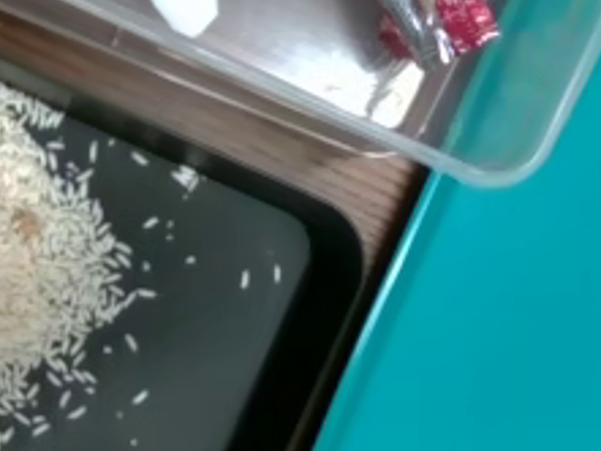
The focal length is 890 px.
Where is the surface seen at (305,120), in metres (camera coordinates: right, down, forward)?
(0.003, -0.039, 0.340)

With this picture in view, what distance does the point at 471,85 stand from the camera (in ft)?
1.110

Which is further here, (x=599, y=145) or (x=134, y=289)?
(x=599, y=145)

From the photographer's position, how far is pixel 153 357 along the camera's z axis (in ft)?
1.107

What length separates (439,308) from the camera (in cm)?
36.1

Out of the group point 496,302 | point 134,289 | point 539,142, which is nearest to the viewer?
point 539,142

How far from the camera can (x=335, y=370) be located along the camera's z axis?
345mm

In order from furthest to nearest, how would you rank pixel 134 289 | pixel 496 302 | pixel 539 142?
pixel 496 302, pixel 134 289, pixel 539 142

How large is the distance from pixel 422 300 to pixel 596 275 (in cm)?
8.2

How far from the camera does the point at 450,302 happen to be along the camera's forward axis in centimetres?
36.2

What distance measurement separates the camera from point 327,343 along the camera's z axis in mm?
341

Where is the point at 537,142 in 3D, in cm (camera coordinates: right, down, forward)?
(6.9, -2.4, 25.0)

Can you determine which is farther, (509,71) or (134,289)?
(134,289)

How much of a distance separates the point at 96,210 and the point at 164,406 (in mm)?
78

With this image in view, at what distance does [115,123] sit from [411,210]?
113 millimetres

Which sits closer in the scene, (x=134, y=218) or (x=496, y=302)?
(x=134, y=218)

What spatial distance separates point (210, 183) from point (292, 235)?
0.120ft

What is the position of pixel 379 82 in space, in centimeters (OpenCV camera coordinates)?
(3.1, -5.5, 34.2)

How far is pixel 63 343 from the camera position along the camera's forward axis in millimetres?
329

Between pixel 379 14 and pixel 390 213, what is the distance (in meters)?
0.077

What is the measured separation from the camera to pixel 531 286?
0.369 meters

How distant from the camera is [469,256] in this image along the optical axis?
0.361m

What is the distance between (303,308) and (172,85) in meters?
0.096
